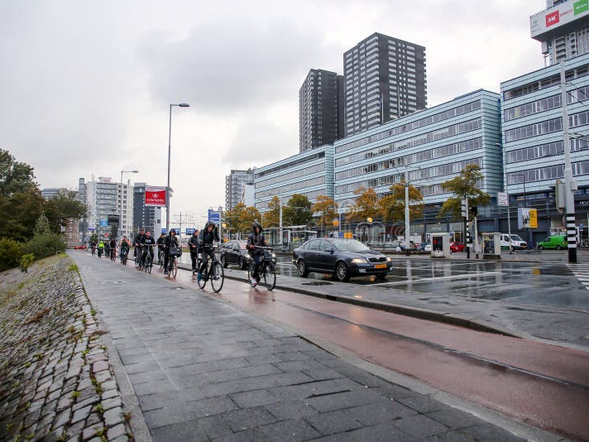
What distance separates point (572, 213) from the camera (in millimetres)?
19798

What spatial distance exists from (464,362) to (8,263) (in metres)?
48.8

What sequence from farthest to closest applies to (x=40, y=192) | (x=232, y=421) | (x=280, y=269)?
(x=40, y=192) → (x=280, y=269) → (x=232, y=421)

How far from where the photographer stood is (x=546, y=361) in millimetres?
4355

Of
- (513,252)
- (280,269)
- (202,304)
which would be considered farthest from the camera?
(513,252)

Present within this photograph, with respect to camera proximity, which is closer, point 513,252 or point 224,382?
point 224,382

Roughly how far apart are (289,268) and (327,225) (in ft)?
158

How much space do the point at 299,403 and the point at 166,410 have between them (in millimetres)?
995

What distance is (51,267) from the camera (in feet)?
73.1

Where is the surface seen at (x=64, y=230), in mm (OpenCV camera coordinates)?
(-32977, 1365, 56927)

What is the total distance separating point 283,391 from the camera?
10.9 feet

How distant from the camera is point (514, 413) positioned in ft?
9.95

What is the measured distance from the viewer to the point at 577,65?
162 feet

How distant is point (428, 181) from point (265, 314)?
6061cm

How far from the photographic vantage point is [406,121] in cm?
6823

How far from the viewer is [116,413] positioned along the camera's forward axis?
9.46ft

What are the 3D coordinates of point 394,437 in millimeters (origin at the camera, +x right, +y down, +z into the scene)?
(640, 1388, 2542)

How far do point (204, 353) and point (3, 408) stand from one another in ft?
6.91

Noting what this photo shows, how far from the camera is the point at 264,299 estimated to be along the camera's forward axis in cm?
943

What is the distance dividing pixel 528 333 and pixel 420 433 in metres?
3.79

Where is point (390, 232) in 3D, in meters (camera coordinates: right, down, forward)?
(15.60, 1.83, 64.62)

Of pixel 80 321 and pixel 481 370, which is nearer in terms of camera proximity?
pixel 481 370

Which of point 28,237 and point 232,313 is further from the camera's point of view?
point 28,237
